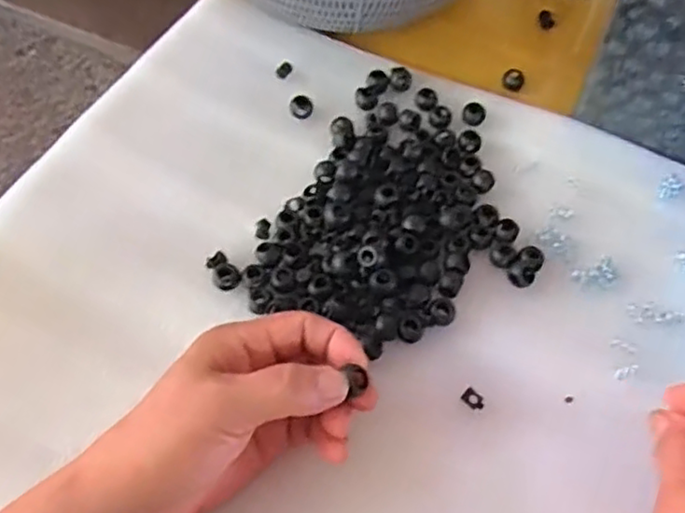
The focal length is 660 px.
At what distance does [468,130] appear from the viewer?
1.411 ft

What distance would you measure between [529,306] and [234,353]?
178mm

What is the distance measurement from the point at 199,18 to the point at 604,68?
0.898 ft

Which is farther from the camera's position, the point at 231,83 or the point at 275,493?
the point at 231,83

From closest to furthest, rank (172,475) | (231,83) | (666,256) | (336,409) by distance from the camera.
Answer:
(172,475)
(336,409)
(666,256)
(231,83)

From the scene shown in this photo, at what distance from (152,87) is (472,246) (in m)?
0.228

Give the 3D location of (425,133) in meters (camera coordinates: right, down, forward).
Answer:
(0.055, -0.082, 0.435)

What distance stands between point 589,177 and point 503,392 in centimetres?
16.0

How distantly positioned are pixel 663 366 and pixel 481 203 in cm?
13.8

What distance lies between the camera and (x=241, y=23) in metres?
0.469

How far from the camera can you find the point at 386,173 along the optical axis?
1.332ft

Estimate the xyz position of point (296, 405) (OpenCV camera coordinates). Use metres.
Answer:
(-0.020, 0.065, 0.286)

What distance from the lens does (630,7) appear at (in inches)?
15.39

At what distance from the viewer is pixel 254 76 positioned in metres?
0.449

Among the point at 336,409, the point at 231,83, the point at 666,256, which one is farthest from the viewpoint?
the point at 231,83

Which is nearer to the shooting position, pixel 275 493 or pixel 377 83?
pixel 275 493

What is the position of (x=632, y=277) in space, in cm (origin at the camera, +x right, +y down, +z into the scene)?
(17.3, 1.3, 39.0)

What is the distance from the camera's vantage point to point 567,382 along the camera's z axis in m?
0.359

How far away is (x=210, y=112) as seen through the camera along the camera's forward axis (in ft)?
1.410

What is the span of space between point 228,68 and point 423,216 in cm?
17.1

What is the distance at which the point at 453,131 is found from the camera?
43.5 centimetres

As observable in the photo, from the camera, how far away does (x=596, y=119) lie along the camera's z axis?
1.445 ft

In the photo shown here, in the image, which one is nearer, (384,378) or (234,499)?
(234,499)
